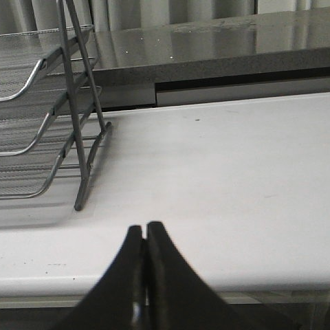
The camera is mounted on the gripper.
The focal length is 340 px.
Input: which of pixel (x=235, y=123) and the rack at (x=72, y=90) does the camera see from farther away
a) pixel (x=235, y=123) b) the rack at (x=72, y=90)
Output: a) pixel (x=235, y=123)
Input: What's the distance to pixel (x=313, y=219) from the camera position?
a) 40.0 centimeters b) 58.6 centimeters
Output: a) 40.0 centimeters
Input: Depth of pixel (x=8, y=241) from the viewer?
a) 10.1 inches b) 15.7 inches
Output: b) 15.7 inches
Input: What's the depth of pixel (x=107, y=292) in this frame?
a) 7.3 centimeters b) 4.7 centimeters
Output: a) 7.3 centimeters
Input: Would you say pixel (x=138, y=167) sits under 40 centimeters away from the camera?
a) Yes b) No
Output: b) No
